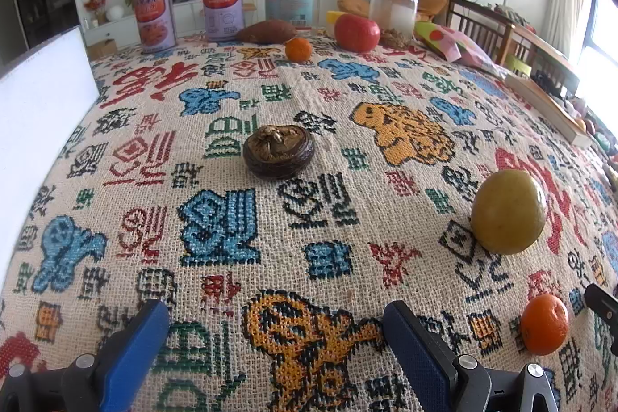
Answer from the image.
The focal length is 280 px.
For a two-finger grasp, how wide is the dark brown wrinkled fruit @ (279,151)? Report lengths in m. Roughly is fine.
Just about 0.04 m.
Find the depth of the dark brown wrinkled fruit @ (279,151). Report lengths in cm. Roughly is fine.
It's roughly 15 cm from the lens.
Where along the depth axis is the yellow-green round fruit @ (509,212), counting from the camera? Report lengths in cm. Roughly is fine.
The depth is 10 cm.
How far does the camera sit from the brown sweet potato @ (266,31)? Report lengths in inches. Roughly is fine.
Its depth is about 13 in.
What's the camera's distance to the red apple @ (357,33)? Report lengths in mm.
299 mm, roughly.
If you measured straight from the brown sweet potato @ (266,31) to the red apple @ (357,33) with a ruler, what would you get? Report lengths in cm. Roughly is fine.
I'd say 13 cm.
